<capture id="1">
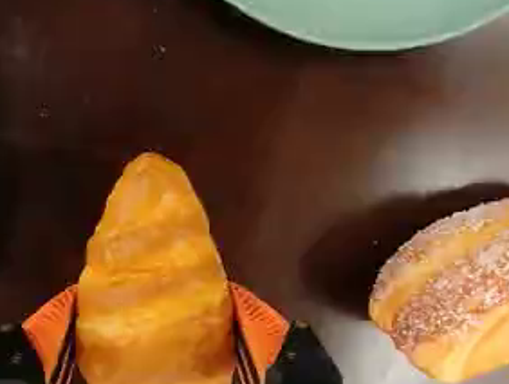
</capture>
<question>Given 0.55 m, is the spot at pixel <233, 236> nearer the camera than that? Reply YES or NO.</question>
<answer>YES</answer>
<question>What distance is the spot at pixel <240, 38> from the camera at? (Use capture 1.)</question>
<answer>The spot at pixel <240, 38> sits about 0.219 m away.</answer>
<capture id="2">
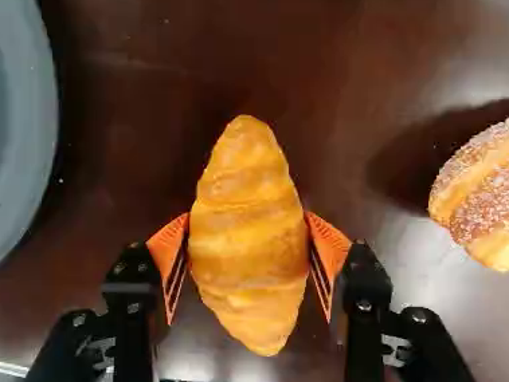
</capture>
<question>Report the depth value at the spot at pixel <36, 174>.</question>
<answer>About 0.165 m from the camera.</answer>
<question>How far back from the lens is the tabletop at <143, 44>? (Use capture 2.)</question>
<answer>The tabletop at <143, 44> sits about 0.164 m away.</answer>
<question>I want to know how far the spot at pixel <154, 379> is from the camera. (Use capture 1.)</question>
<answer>That's 0.147 m.</answer>
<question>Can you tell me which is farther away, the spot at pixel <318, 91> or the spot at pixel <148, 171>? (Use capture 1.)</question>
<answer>The spot at pixel <318, 91> is the more distant one.</answer>
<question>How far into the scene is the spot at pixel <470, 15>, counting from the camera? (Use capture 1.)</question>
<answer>0.235 m, roughly.</answer>
